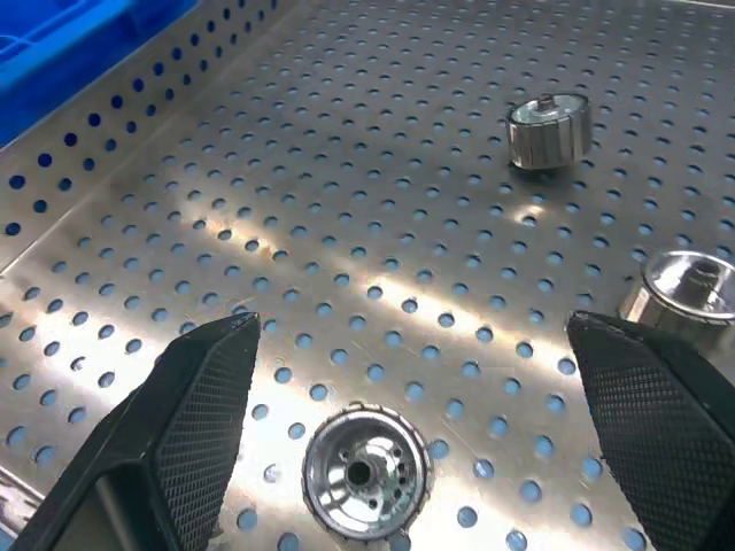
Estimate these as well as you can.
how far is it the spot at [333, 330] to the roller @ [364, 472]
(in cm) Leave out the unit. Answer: 6.4
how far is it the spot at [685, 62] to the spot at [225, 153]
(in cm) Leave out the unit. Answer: 29.4
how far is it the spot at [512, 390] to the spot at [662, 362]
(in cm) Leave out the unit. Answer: 10.6
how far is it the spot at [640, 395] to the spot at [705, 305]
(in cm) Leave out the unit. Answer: 10.4
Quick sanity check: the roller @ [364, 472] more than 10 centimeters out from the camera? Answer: yes
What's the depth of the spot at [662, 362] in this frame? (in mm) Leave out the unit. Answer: 71
